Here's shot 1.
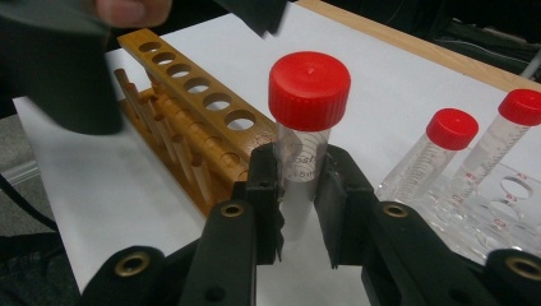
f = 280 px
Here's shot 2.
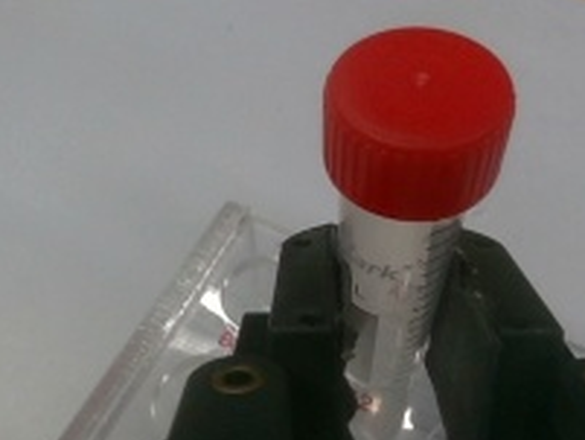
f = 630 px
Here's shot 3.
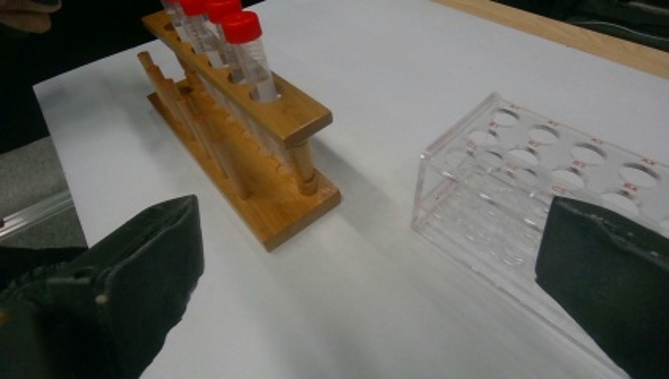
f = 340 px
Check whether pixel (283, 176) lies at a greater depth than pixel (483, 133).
Yep
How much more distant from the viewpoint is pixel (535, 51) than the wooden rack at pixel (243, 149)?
0.089 m
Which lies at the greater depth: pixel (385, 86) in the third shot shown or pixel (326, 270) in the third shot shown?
Pixel (385, 86) in the third shot shown
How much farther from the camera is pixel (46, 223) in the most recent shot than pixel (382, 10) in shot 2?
0.858 m
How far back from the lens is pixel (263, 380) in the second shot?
0.070 m
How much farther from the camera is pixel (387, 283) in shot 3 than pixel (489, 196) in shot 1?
0.045 m
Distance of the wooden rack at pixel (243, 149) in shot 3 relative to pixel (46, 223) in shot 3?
1.247 m
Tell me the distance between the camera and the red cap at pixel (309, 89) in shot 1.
0.054 m
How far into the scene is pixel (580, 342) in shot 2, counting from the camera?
0.188 m
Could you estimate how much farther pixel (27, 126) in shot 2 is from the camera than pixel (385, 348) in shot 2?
0.162 m
